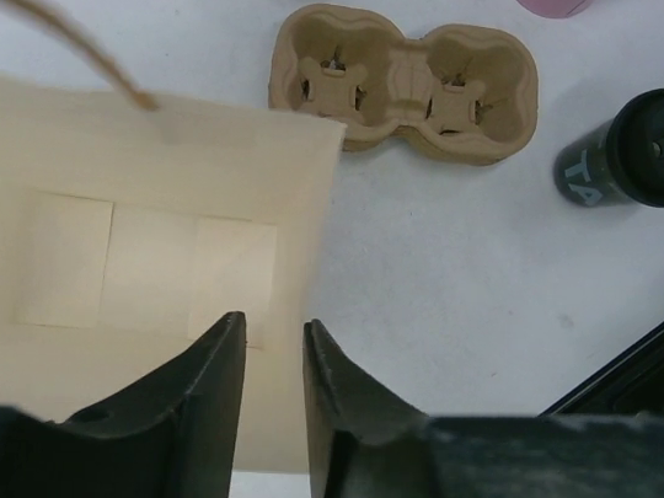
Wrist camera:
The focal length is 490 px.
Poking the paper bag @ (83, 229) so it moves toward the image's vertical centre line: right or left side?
Left
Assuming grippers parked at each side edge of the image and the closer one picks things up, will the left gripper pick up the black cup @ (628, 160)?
No
